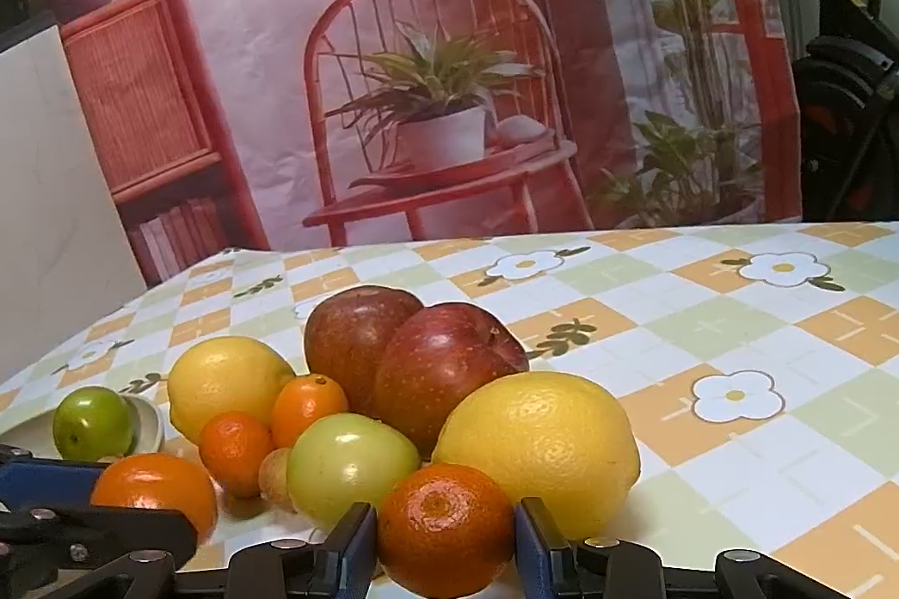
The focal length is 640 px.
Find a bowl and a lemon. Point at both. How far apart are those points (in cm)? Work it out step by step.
Bowl: at (33, 437), depth ≈ 34.1 cm
Lemon: at (549, 437), depth ≈ 17.8 cm
Difference in the image plane ≈ 29.0 cm
Depth difference = 34.1 − 17.8 = 16.3 cm
Total distance = √(difference in the image plane² + depth difference²) = √(29.0² + 16.3²) = 33.3 cm
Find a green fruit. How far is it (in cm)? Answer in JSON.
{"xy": [95, 424], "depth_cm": 29.6}
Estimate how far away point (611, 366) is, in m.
0.294
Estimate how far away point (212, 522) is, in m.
0.191
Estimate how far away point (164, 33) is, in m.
0.790
